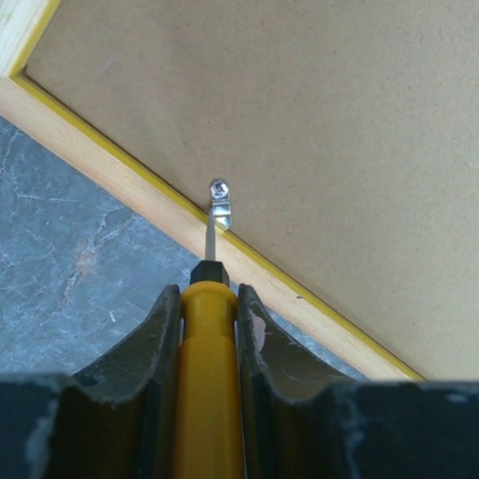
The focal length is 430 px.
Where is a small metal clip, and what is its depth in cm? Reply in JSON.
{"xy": [220, 192], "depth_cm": 18.9}
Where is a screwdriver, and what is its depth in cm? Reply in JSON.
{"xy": [208, 408], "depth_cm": 9.0}
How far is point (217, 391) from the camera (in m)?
0.094
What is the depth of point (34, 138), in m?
0.172
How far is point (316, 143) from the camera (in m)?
0.178
